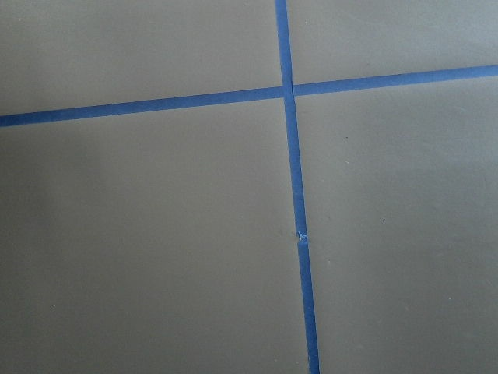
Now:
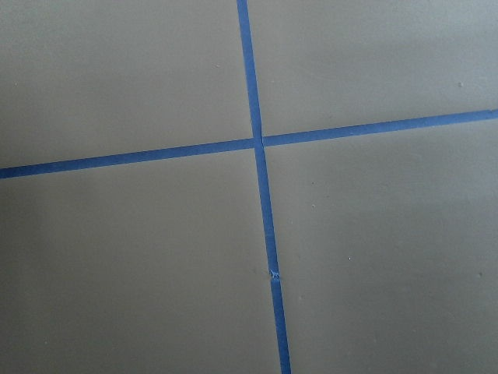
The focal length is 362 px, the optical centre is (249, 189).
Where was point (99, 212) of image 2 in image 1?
[112, 165]
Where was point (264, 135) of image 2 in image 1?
[294, 83]
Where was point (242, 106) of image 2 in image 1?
[271, 50]
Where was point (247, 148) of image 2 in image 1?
[276, 97]
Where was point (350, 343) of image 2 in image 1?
[381, 310]
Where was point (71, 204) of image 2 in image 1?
[81, 156]
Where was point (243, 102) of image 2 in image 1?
[272, 45]
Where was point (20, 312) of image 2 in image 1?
[26, 274]
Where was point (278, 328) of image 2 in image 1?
[304, 294]
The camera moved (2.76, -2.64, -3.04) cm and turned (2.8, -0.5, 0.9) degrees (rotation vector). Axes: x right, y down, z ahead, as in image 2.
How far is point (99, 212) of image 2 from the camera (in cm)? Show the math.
In image 1: (112, 165)
Lens distortion: small
Corrected for the turn = (112, 165) rotated by (-2.8, 0.5, -0.9) degrees = (116, 185)
Shift in y = 185 - 212 = -27 px
Pixels from centre = 185 - 189 = -4 px
Depth = (focal length * move down - pixels from centre * move ahead) / shift = (362 * (-2.64) - (-4) * (-3.04)) / (-27) = (-955.68 - 12.16) / (-27) = -967.84 / (-27) = 35.8 cm
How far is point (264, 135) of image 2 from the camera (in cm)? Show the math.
In image 1: (294, 83)
Lens distortion: small
Corrected for the turn = (294, 83) rotated by (-2.8, 0.5, -0.9) degrees = (295, 101)
Shift in y = 101 - 135 = -34 px
Pixels from centre = 101 - 189 = -88 px
Depth = (focal length * move down - pixels from centre * move ahead) / shift = (362 * (-2.64) - (-88) * (-3.04)) / (-34) = (-955.68 - 267.52) / (-34) = -1223.2 / (-34) = 36.0 cm
